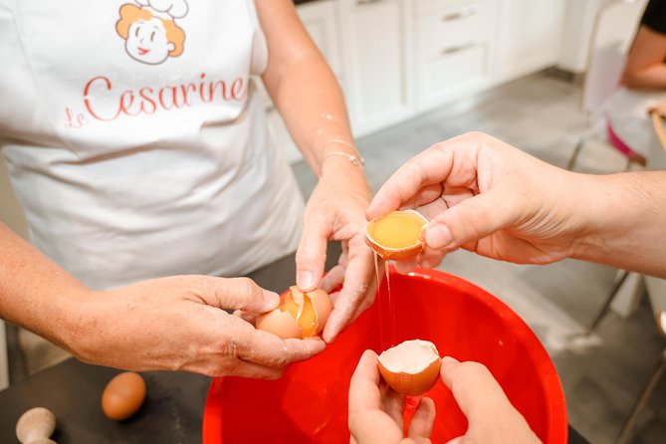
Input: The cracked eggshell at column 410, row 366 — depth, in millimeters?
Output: From where the picture was taken, the cracked eggshell at column 410, row 366 is about 450 millimeters away.
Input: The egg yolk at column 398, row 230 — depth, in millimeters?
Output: From where the picture was taken, the egg yolk at column 398, row 230 is about 465 millimeters away.
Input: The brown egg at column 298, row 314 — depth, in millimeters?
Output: From where the picture was taken, the brown egg at column 298, row 314 is about 482 millimeters away.
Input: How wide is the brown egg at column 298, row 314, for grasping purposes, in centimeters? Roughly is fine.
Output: The width across the brown egg at column 298, row 314 works out to 4 centimeters.
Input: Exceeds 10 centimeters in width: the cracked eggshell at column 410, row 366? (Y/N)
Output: N.
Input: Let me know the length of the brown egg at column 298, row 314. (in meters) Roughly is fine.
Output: The actual length of the brown egg at column 298, row 314 is close to 0.06 meters.
